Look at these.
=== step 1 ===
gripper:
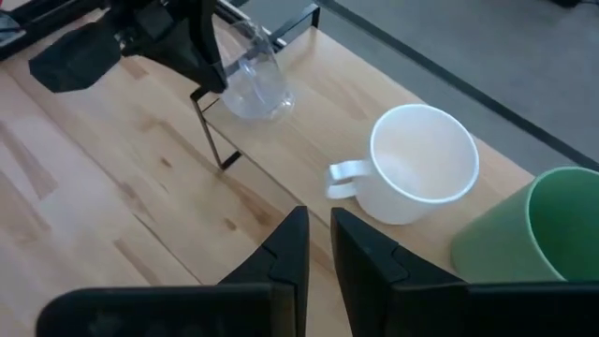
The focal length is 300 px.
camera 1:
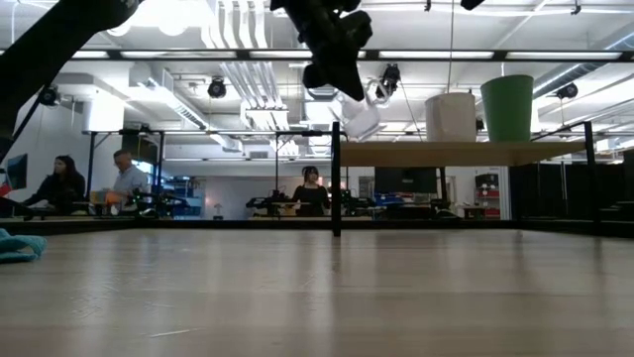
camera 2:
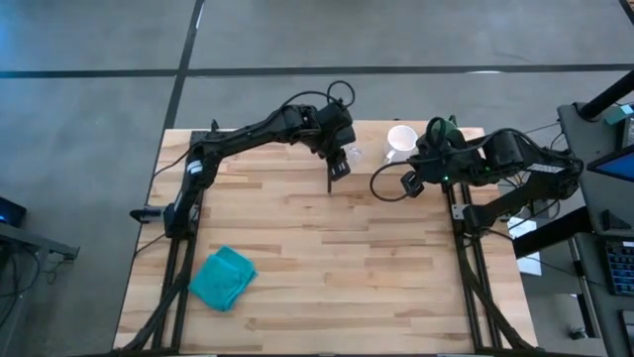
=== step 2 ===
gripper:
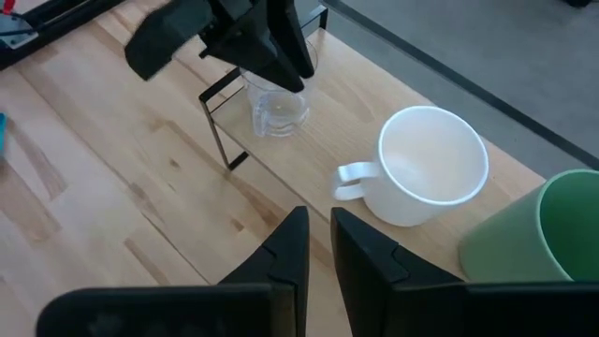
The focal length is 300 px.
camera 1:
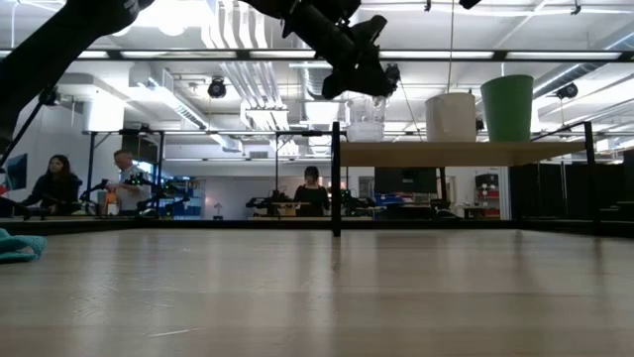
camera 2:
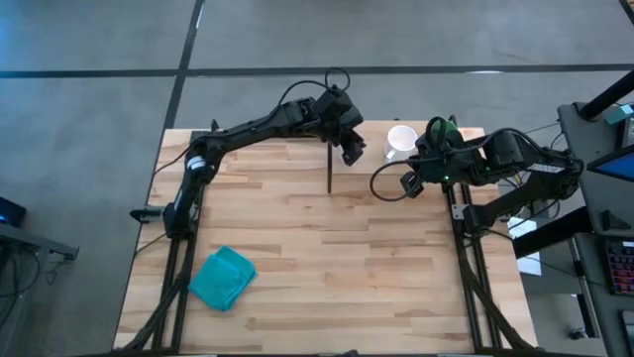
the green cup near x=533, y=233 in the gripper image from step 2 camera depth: 181 mm
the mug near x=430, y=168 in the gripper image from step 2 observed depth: 276 mm
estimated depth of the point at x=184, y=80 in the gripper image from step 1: 546 mm
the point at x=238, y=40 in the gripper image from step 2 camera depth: 208 mm
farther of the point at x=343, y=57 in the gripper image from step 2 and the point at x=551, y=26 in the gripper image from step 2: the point at x=551, y=26 in the gripper image from step 2
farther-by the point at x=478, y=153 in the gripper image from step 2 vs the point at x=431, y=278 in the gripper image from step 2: 172 mm
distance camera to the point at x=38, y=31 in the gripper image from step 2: 565 mm
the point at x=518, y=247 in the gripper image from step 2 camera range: 195 mm
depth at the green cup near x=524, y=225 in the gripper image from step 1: 182 mm
